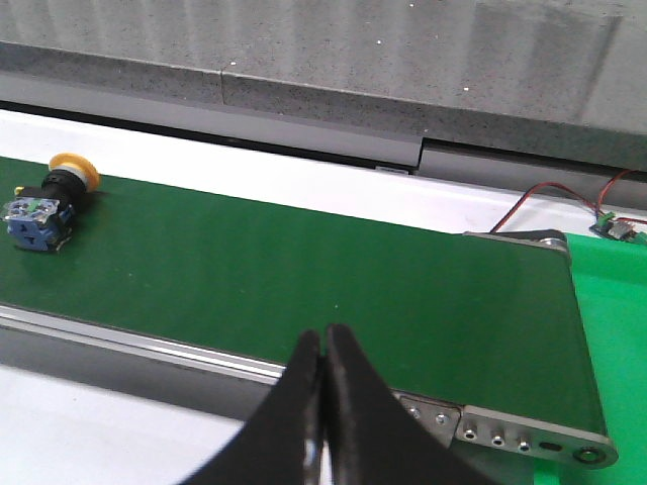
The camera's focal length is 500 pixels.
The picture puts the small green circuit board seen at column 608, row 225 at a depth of 50.3 centimetres.
